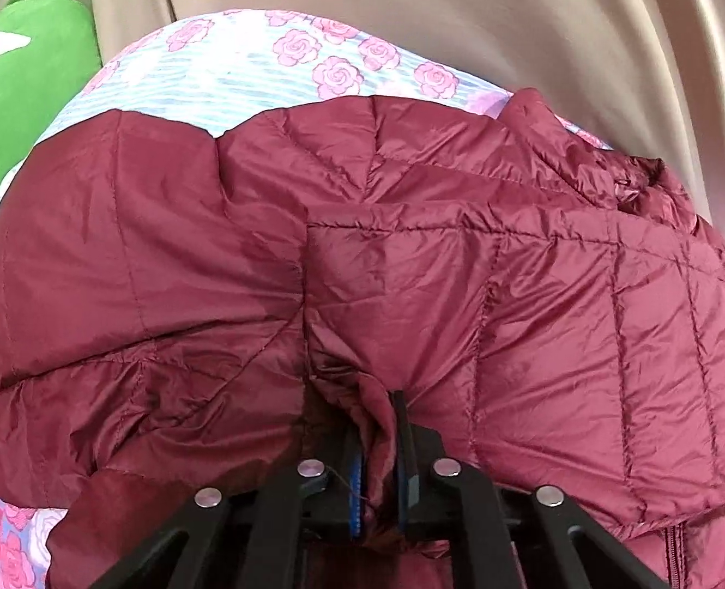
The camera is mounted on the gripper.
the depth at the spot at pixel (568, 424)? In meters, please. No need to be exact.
0.11 meters, roughly.

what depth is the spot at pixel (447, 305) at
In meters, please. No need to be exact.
Approximately 0.13 meters.

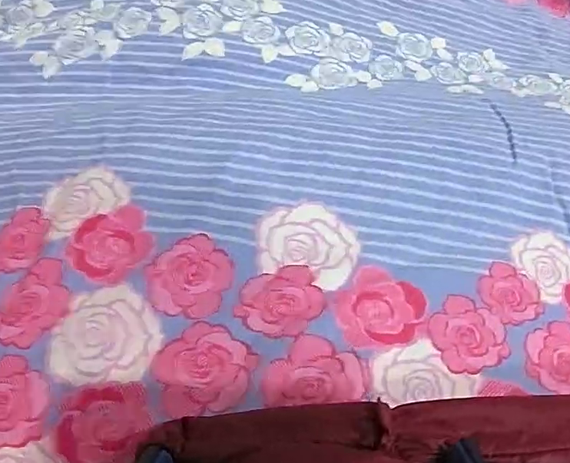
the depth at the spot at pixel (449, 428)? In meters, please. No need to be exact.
0.11 meters, roughly.

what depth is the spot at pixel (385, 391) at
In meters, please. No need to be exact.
Approximately 0.14 meters.

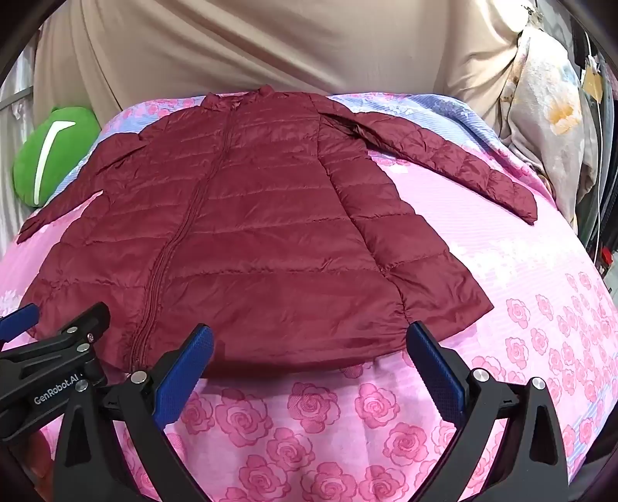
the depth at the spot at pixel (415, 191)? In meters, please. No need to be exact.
0.33 meters, roughly.

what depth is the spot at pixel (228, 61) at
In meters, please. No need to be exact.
Approximately 0.43 meters.

